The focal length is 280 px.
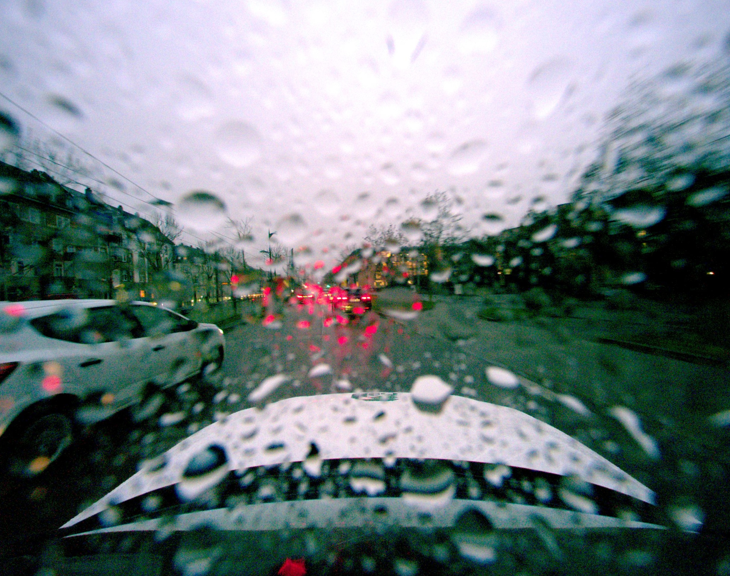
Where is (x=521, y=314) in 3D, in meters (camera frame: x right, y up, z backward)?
(6.34, -1.07, -11.42)

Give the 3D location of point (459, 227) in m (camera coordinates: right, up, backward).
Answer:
(6.35, 4.00, -18.95)

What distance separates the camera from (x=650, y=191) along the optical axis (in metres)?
6.03

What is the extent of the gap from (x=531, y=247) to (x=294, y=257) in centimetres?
3063

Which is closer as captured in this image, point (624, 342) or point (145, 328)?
point (145, 328)

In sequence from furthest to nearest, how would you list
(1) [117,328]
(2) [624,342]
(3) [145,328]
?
(2) [624,342] > (3) [145,328] > (1) [117,328]

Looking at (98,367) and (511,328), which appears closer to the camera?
(98,367)

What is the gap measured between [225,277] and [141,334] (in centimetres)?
5304

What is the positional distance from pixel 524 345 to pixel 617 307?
323 inches

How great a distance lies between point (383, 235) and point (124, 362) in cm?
2928

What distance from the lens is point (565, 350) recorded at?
5988 millimetres

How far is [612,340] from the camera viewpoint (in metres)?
6.26

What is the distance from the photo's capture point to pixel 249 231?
17.7m

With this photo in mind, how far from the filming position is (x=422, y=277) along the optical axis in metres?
55.8

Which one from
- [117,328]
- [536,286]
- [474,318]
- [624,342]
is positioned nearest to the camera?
[117,328]

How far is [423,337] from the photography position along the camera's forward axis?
8.52 m

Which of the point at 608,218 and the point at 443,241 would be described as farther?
the point at 443,241

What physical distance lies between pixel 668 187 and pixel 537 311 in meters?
5.72

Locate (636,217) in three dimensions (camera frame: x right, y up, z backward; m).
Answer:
(14.09, 3.60, -14.45)

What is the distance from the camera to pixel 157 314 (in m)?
3.94

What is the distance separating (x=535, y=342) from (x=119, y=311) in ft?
26.3

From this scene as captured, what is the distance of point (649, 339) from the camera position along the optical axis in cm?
593

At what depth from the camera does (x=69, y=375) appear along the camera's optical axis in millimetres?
2743
